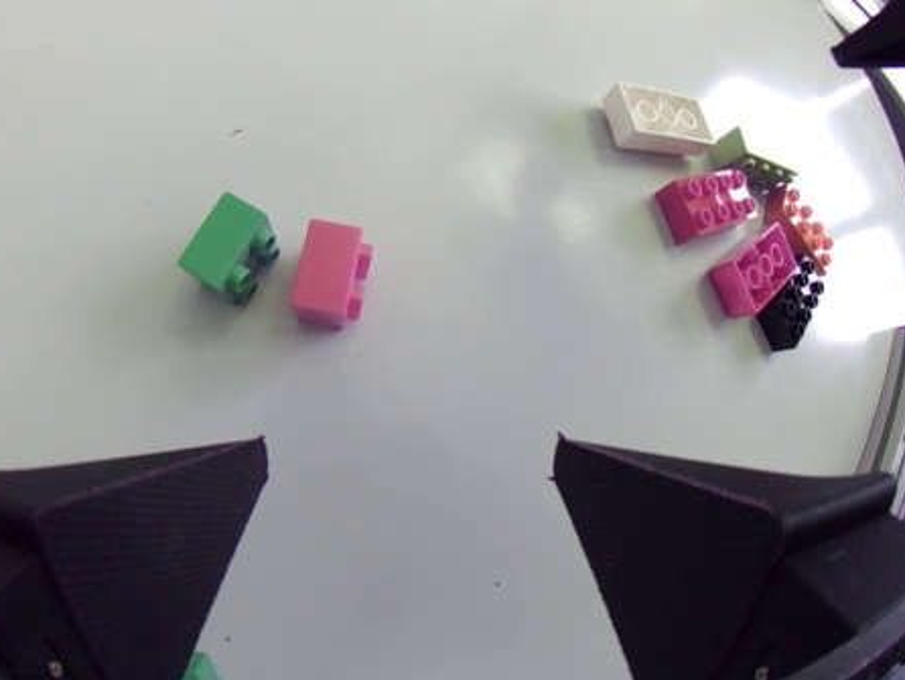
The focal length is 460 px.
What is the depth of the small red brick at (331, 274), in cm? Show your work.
Physical span ≈ 2.2 cm
Endpoints: (297, 268), (361, 280)
Span in the image = √((361 - 297)² + (280 - 268)²) = 65 px
Distance from the camera = focal length · physical span / span in the image = 460 · 2.2 / 65 = 15.6 cm
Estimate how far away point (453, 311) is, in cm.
18.8
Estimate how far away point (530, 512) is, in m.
0.181
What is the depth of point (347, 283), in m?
0.151
